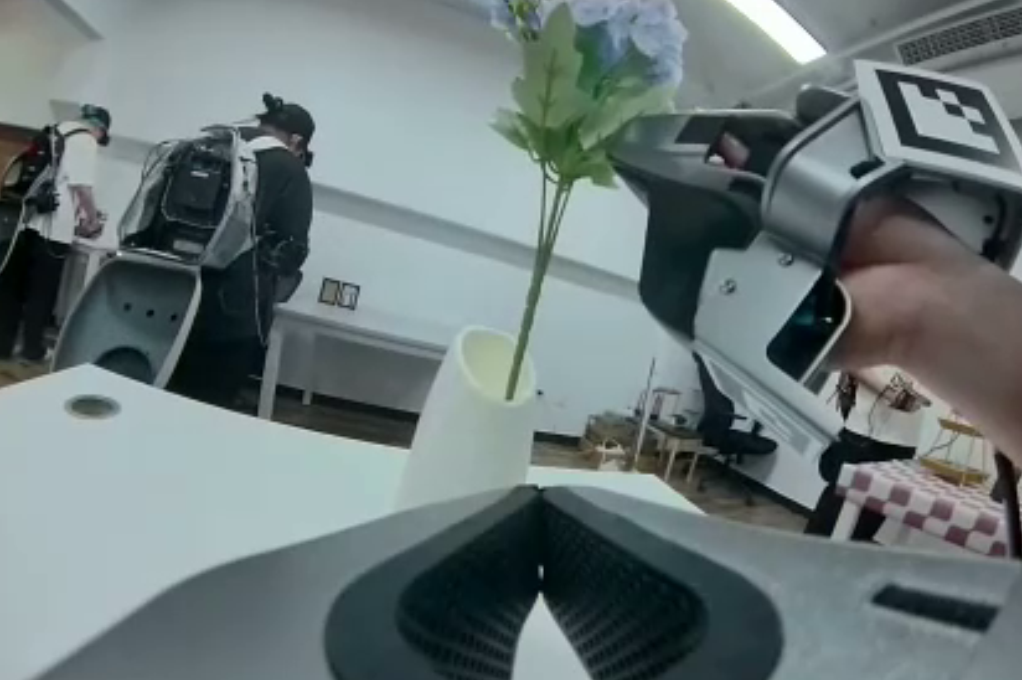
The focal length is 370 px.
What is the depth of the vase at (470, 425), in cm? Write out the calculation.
True span ~ 6.3 cm
Opposite edges: (423, 412), (533, 444)
Apparent span = sqrt((533 - 423)**2 + (444 - 412)**2) = 115 px
Depth = focal length * true span / apparent span = 370 * 6.3 / 115 = 20.3 cm
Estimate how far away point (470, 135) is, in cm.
252.4
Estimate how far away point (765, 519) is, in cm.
225.6
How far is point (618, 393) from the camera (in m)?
3.10
